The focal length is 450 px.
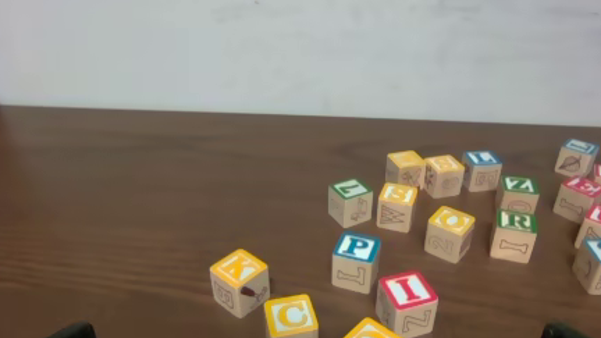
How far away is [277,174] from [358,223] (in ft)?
0.397

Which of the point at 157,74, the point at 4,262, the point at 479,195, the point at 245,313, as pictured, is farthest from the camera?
the point at 157,74

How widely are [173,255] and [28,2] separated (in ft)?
1.465

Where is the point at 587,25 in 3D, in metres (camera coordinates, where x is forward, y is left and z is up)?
(0.527, -0.339, 0.169)

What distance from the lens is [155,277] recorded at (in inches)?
13.79

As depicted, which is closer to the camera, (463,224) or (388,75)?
(463,224)

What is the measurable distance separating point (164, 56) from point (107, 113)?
0.397 ft

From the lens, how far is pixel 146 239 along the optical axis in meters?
0.391

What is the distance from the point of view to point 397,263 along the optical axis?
0.357 metres

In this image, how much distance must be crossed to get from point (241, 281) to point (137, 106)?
0.436m

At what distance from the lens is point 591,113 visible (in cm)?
57.4

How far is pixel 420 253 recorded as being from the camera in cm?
36.7

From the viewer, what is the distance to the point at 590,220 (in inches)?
13.84

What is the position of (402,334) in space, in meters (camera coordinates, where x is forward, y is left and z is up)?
(0.288, -0.067, -0.108)

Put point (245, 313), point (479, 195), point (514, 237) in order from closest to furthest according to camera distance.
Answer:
point (245, 313), point (514, 237), point (479, 195)

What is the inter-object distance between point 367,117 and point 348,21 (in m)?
0.128

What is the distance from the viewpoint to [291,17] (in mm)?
569

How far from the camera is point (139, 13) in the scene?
0.592 metres

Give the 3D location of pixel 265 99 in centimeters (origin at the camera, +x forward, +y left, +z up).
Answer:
(62.5, 4.8, 9.4)

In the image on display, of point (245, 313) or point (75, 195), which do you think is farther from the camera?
point (75, 195)

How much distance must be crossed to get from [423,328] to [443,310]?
0.095 feet

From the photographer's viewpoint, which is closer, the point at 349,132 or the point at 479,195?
the point at 479,195

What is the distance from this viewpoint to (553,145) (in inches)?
21.00
